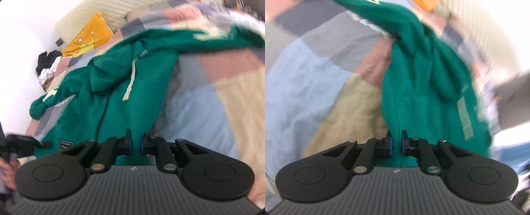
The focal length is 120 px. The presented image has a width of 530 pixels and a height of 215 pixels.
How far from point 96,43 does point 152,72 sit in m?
0.827

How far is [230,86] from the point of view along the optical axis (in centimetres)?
24.7

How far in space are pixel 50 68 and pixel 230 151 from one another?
1679 millimetres

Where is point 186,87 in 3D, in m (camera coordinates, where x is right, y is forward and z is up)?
(0.140, 0.308, 0.042)

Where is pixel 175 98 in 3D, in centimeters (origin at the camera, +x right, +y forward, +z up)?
(10.3, 29.8, 1.0)

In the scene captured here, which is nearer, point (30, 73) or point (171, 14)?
point (171, 14)

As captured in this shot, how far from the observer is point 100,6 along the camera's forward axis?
2.854 ft

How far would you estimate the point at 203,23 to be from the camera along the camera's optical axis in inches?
20.74

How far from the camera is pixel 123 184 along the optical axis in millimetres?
45

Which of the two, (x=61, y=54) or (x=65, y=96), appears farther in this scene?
(x=61, y=54)

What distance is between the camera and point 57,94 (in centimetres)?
54.2

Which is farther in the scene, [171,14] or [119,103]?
[171,14]

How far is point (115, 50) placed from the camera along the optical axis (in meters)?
0.538

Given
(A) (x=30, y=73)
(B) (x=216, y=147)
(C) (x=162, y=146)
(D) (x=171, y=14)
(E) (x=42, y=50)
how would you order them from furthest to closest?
(E) (x=42, y=50)
(A) (x=30, y=73)
(D) (x=171, y=14)
(B) (x=216, y=147)
(C) (x=162, y=146)

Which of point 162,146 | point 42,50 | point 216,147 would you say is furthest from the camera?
point 42,50

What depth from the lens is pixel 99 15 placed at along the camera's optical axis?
89.4 centimetres

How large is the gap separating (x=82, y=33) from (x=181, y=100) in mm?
1159

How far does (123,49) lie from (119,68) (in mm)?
154

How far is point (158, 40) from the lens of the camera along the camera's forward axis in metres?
0.470

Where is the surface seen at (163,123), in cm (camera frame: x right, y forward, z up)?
(6.7, 27.2, -4.7)

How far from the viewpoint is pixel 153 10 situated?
2.508ft

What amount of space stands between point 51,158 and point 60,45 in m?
1.741

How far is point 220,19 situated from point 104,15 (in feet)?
3.275
